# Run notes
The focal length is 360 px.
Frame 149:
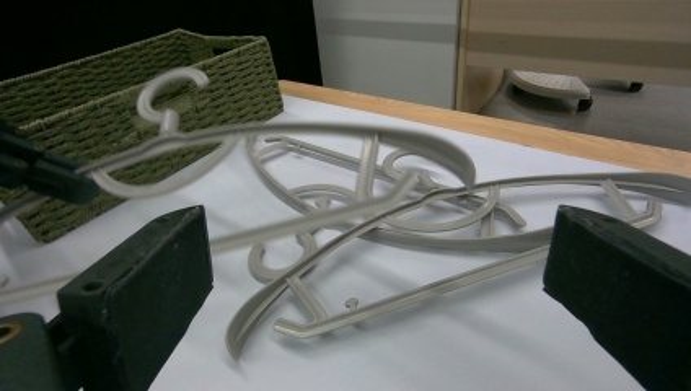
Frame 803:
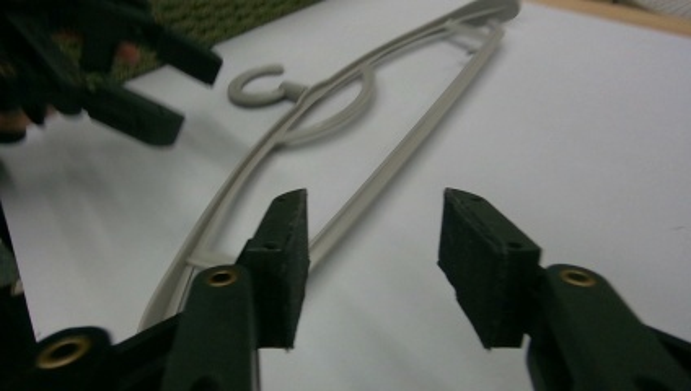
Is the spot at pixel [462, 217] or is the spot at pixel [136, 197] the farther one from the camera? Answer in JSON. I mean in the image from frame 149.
{"estimate": "spot at pixel [136, 197]"}
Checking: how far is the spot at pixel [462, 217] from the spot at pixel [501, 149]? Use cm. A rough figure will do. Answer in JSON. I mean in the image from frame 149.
{"estimate_cm": 14}
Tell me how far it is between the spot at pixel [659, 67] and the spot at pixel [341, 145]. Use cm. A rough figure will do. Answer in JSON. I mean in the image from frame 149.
{"estimate_cm": 122}
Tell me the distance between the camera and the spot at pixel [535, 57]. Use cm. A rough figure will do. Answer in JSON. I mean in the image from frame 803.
{"estimate_cm": 31}
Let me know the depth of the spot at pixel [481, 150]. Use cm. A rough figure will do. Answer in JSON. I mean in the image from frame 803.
{"estimate_cm": 23}
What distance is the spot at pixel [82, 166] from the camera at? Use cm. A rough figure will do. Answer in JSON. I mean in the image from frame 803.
{"estimate_cm": 26}
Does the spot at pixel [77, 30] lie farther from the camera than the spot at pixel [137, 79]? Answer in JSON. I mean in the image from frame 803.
{"estimate": false}
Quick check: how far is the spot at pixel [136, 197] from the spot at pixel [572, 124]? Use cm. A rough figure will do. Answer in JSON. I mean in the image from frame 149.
{"estimate_cm": 174}
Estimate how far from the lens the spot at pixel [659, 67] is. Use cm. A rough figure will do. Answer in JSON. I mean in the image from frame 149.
{"estimate_cm": 111}
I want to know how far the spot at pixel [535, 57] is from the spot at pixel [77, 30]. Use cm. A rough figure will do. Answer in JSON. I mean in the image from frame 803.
{"estimate_cm": 34}
